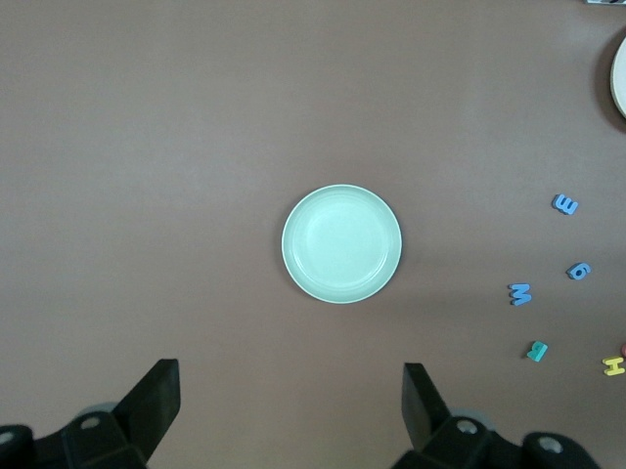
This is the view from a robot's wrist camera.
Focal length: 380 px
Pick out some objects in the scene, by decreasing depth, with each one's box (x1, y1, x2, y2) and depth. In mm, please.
blue plastic letter: [526, 341, 548, 362]; 673 mm
blue plastic letter: [509, 283, 532, 306]; 669 mm
blue plastic letter: [567, 263, 592, 280]; 667 mm
blue plastic letter: [553, 193, 578, 215]; 657 mm
mint green plate: [282, 185, 402, 304]; 655 mm

